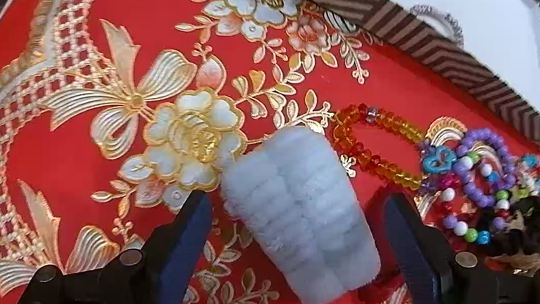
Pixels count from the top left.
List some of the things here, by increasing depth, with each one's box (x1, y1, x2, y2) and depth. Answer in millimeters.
orange bead bracelet: [332, 104, 425, 192], 174 mm
silver bracelet: [409, 5, 464, 49], 230 mm

